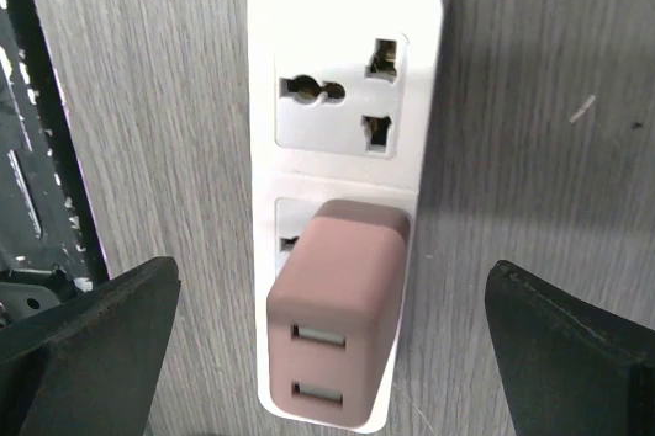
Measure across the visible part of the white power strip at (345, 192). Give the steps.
Real size ≈ 4.8 cm
Edge pixels: (253, 192), (418, 192)
Size in pixels = 418 - 253 = 165 px
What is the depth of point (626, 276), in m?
0.18
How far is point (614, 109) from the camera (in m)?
0.16
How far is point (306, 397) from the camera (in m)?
0.13
